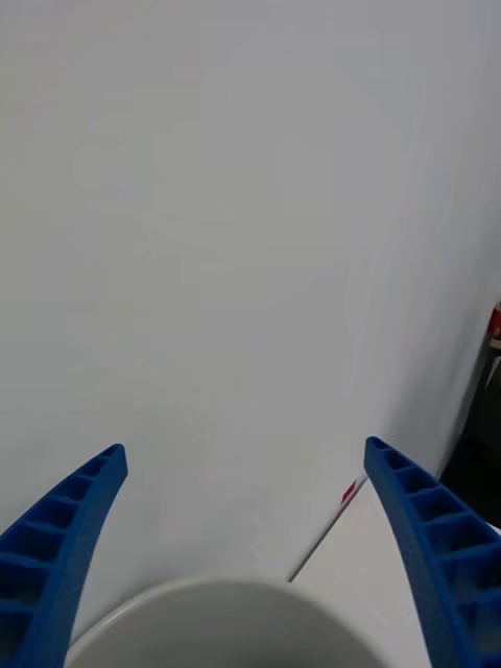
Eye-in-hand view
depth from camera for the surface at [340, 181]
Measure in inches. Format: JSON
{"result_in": 11.4}

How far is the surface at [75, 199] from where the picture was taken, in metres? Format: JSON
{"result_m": 0.147}

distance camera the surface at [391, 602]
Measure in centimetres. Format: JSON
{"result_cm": 46.9}

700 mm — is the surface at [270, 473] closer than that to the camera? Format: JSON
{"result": true}

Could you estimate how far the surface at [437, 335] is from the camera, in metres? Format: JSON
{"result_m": 0.696}

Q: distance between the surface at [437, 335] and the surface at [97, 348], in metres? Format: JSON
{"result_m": 0.649}

